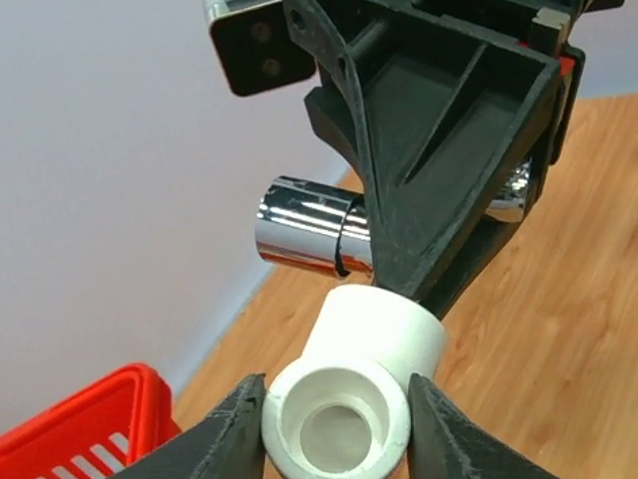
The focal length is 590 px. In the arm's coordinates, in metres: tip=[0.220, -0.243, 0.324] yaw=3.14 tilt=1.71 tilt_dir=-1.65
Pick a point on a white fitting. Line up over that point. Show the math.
White fitting: at (334, 414)
Spot straight below the gripper: (337, 387)
Gap right in the picture ≈ -0.002 m
Gap up in the picture ≈ -0.008 m
Picture right, in the arm's axes = (cos(yaw), sin(yaw)) = (cos(3.14), sin(3.14)) = (-1.000, 0.002)
Picture up, in the arm's axes = (-sin(yaw), cos(yaw)) = (-0.002, -1.000)
Move = gap right × picture right + gap up × picture up = -0.002 × (-1.000, 0.002) + (-0.008) × (-0.002, -1.000) = (0.002, 0.008) m
Target = tip + move = (0.220, -0.243) + (0.002, 0.008) = (0.222, -0.235) m
Distance to move = √(0.002² + 0.008²) = 0.008 m
Lined up to begin with (within 0.02 m)? 0.008 < 0.02, so yes
